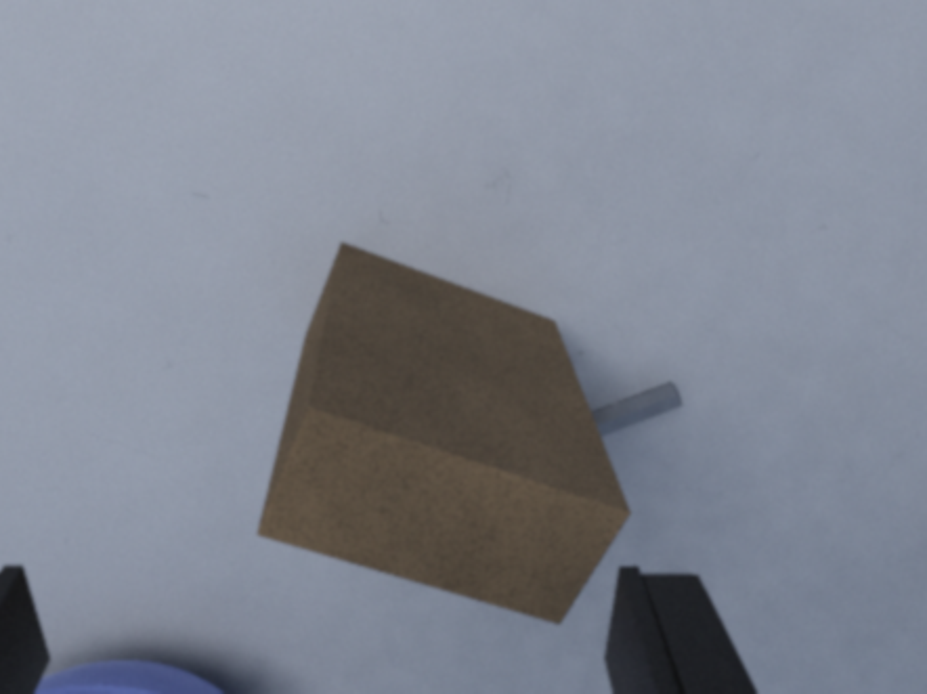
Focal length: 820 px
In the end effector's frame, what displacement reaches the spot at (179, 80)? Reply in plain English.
The arm brings its fingertips to the spot at (179, 80) by translating the gripper 5 cm to the left, 3 cm up and 16 cm forward.

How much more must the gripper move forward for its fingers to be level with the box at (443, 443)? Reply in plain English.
To be level with the box at (443, 443), the gripper must still advance 6 cm.

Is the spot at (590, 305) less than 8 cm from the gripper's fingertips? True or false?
False.

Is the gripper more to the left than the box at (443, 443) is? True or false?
True.

